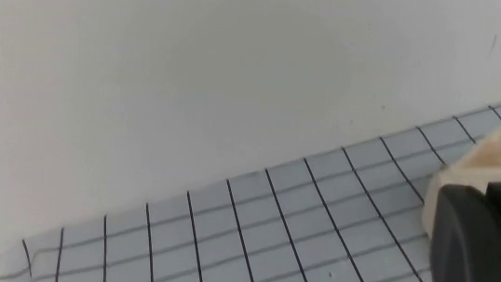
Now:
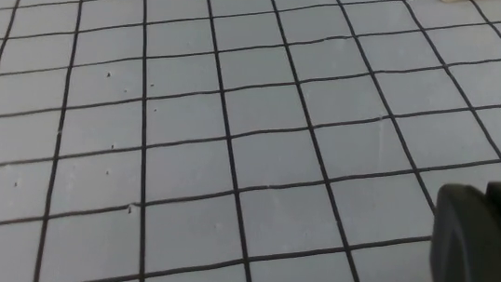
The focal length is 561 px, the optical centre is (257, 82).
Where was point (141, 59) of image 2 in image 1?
out of view
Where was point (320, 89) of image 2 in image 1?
out of view
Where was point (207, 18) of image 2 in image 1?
out of view
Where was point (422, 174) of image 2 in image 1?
out of view
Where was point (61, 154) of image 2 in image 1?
out of view
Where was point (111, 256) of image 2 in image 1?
out of view
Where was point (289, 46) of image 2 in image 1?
out of view
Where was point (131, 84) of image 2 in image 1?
out of view
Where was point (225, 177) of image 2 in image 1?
out of view
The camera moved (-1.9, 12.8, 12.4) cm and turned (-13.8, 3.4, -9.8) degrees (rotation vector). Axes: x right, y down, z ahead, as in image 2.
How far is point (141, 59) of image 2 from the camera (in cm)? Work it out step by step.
Match in image 1: out of view, so can't triangulate
Depth by eye ~ 38.9 cm
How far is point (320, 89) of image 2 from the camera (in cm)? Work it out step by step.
Match in image 1: out of view, so can't triangulate
Depth by eye ~ 36.0 cm
